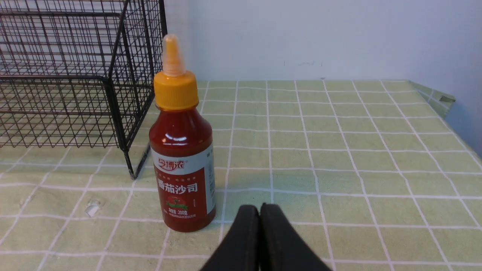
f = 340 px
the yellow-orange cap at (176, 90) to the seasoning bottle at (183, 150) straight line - 5 centimetres
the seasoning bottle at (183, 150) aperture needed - 5 centimetres
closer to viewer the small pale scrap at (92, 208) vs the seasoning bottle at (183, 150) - the seasoning bottle
